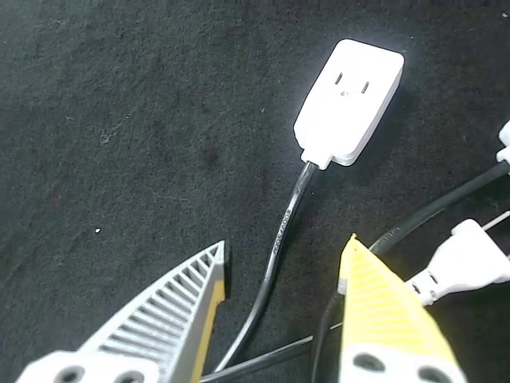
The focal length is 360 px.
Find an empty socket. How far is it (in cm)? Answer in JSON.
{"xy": [348, 100], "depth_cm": 15.0}
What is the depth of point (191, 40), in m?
0.203
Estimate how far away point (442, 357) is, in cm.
7.4
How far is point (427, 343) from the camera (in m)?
0.078
